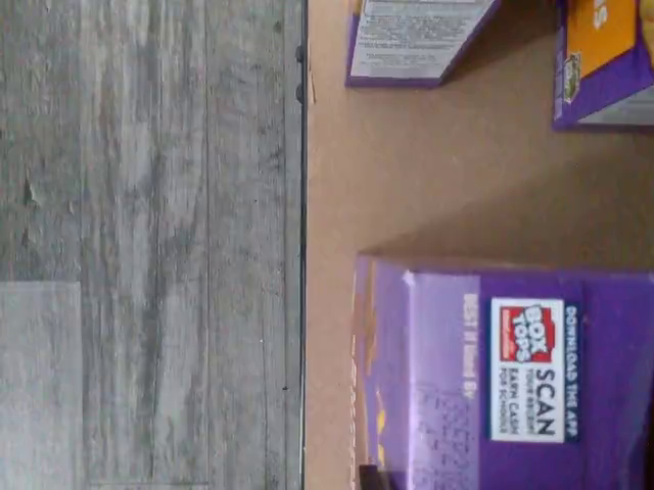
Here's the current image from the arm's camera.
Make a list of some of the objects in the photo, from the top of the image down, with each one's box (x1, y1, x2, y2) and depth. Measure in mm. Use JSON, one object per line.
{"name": "purple cardboard box", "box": [345, 0, 500, 88], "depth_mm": 238}
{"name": "purple cardboard box", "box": [554, 0, 654, 129], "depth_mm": 252}
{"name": "purple cardboard box", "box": [351, 256, 654, 490], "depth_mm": 109}

